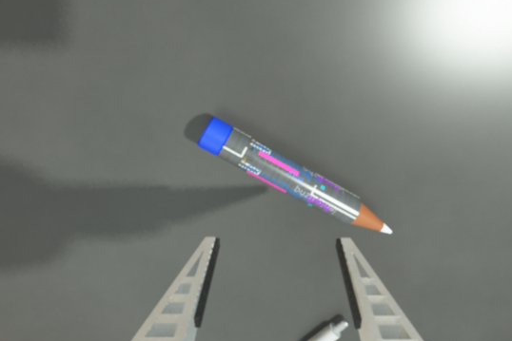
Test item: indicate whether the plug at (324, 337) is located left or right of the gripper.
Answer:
From what I can see, right.
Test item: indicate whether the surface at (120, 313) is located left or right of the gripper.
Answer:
From what I can see, left.
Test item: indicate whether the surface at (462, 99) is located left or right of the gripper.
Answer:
From what I can see, right.
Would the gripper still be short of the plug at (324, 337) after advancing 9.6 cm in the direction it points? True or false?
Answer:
False.
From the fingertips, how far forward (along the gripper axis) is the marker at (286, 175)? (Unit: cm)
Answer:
I'd say 3.5 cm.
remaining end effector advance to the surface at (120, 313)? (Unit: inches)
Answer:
It's 1.9 in.
